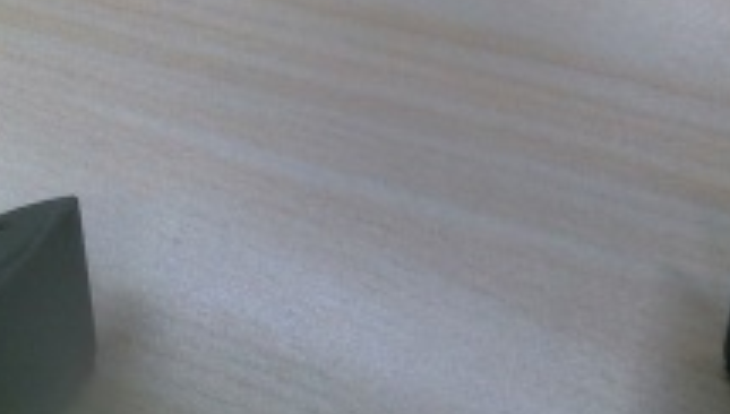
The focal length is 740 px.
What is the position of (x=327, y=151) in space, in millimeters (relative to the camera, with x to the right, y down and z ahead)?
(-6, -9, 114)

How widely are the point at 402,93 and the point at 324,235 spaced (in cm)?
2.8

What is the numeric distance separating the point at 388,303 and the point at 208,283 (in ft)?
0.084

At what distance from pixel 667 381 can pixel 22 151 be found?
0.327 feet

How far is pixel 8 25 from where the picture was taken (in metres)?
0.123

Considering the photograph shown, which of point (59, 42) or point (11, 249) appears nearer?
point (11, 249)

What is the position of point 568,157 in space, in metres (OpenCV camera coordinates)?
(0.031, -0.008, 0.115)

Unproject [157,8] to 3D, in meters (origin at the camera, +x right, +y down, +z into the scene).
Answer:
(-0.036, -0.034, 0.126)

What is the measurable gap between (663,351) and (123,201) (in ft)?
0.261

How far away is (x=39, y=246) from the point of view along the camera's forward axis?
2.91 inches

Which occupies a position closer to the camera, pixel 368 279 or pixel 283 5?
pixel 368 279

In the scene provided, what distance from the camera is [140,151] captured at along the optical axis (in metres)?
0.113

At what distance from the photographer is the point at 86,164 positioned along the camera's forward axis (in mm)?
112

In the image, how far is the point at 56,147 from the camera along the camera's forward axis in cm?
11.3

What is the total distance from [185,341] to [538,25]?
0.254ft

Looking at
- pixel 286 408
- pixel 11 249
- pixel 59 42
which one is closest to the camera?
pixel 11 249

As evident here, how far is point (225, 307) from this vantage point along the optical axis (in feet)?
0.337

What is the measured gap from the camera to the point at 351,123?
0.116 metres

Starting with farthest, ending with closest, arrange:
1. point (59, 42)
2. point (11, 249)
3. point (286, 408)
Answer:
point (59, 42), point (286, 408), point (11, 249)

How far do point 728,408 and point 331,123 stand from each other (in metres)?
0.069

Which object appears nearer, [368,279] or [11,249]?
[11,249]

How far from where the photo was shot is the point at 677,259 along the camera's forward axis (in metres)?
0.108

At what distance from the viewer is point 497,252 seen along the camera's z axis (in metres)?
0.107
